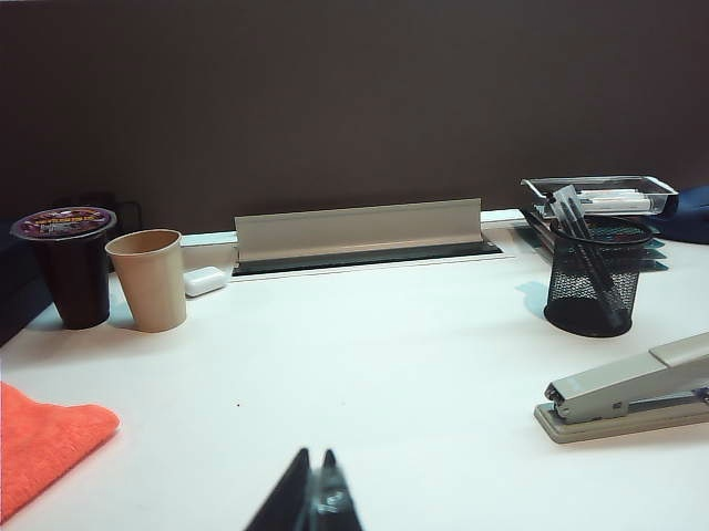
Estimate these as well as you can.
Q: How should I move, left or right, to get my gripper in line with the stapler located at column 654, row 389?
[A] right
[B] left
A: A
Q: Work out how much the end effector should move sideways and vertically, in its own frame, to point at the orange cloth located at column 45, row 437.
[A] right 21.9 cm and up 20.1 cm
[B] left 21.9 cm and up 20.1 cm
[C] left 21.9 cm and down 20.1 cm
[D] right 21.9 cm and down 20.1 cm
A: C
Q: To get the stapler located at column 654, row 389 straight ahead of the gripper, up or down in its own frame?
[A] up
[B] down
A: B
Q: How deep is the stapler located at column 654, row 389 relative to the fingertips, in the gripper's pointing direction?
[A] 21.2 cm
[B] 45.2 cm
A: A
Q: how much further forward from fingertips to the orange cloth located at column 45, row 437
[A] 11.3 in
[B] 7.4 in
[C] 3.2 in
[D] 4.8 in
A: B
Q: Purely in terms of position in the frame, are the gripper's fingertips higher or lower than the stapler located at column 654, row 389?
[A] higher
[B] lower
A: B
